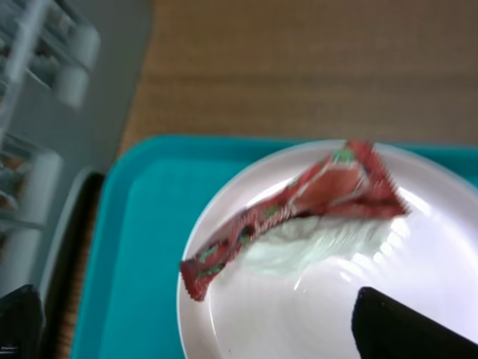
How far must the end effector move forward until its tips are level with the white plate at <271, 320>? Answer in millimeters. 79 millimeters or so.
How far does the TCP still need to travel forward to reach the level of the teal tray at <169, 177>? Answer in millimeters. It's 163 millimeters.
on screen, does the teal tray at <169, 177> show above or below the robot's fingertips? The teal tray at <169, 177> appears above the robot's fingertips in the shot.
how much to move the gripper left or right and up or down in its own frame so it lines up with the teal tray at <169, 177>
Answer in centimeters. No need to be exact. To line the gripper up with the teal tray at <169, 177> in its own frame, it should move 2 centimeters left and 3 centimeters down.
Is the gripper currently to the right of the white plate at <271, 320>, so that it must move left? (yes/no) no
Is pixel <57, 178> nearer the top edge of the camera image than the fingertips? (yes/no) Yes.
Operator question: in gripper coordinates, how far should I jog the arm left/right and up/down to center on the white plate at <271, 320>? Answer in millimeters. Move the gripper 46 millimeters right and 91 millimeters down.
